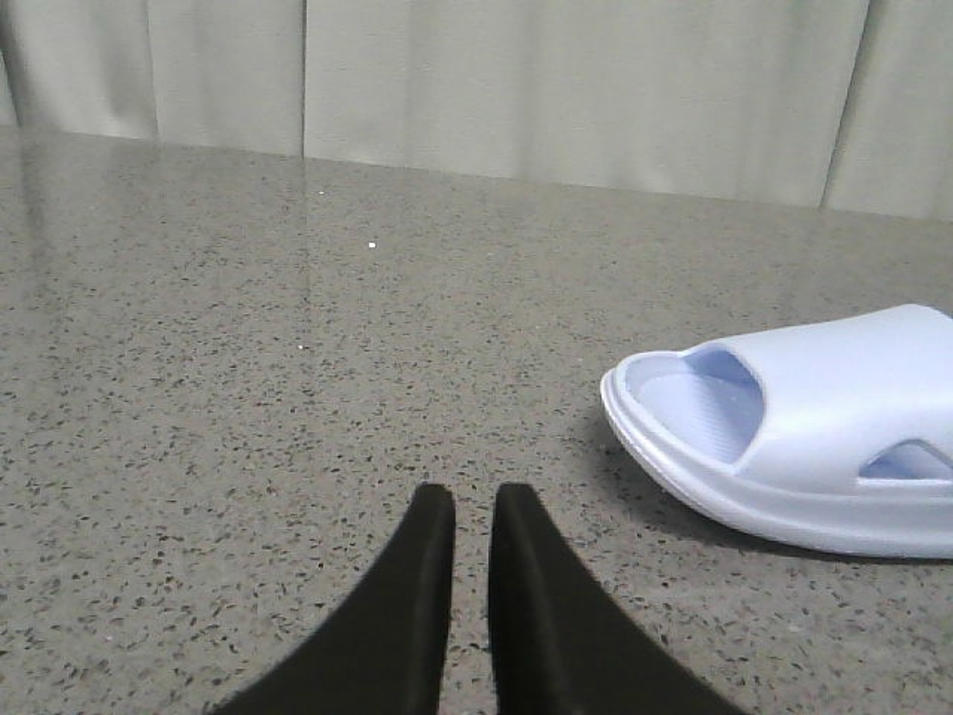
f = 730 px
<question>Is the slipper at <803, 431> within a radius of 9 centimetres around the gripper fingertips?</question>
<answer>No.</answer>
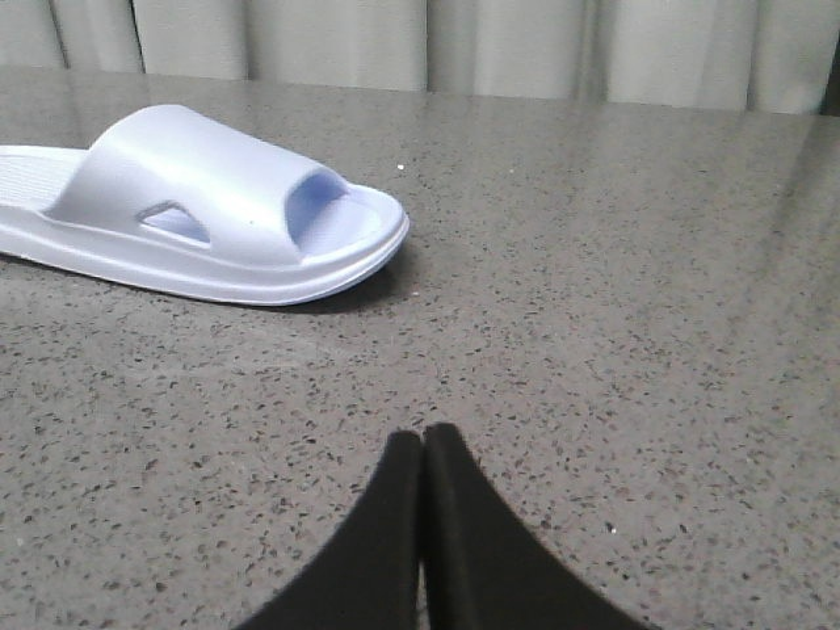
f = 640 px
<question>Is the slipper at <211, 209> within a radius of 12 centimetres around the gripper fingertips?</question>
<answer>No.</answer>
